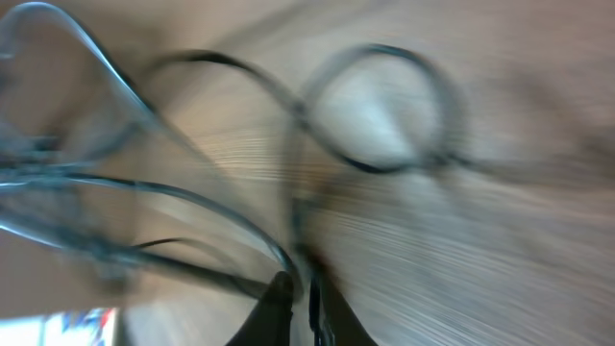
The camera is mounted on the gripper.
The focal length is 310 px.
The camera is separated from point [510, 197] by 129 mm.
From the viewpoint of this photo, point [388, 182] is 180 mm away.
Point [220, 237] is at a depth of 369 mm.
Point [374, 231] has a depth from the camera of 185 mm.
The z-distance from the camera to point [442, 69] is 159 mm.
